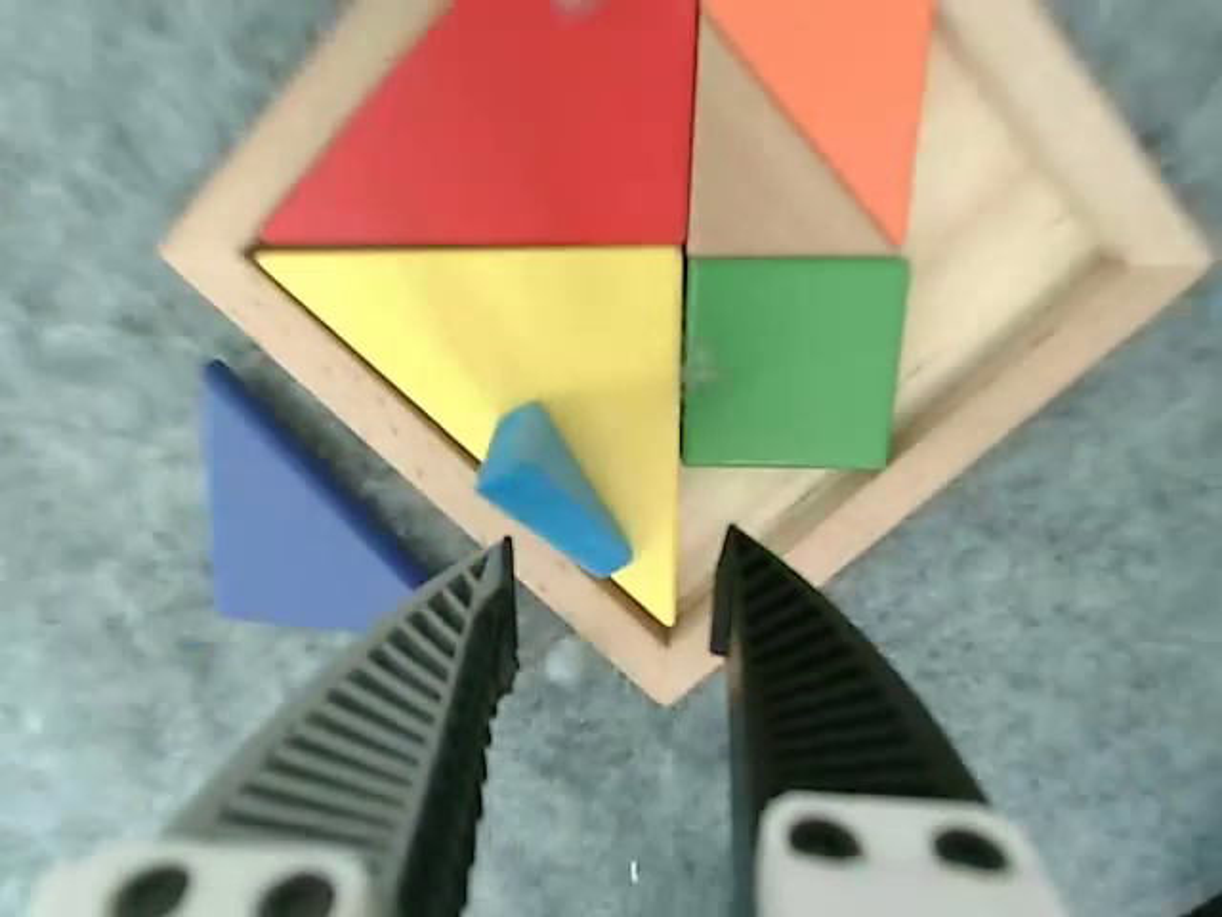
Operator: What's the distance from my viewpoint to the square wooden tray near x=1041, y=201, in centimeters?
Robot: 14.1 centimeters
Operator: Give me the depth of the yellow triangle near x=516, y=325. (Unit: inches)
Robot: 5.6 inches
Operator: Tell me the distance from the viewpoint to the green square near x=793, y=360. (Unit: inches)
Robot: 5.7 inches
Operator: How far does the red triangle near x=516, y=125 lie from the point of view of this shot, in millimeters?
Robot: 133 millimeters
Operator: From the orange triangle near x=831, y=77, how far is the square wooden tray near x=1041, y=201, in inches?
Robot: 1.7 inches
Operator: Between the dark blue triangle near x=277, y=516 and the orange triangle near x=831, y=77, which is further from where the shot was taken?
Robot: The dark blue triangle
